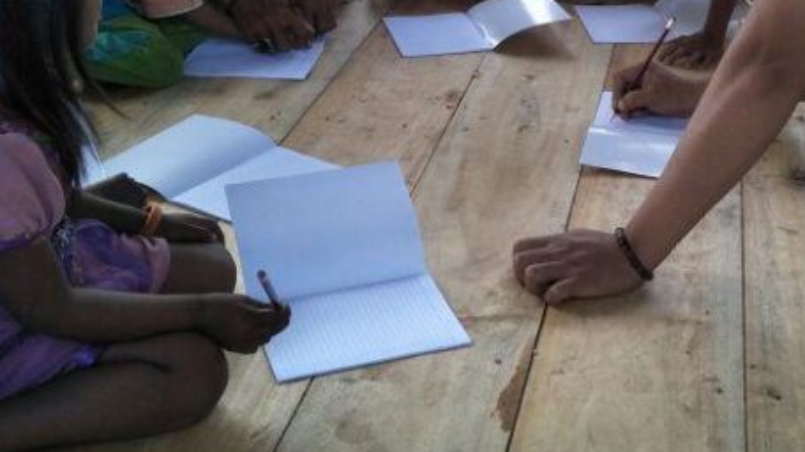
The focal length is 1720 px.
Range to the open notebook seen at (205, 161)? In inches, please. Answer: 85 in
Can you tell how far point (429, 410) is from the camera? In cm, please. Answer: 168 cm
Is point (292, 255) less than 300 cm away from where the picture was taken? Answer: Yes
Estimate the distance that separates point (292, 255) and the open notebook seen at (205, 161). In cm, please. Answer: 38 cm
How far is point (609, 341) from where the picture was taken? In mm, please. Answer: 1814 mm
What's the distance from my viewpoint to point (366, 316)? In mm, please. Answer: 1825 mm
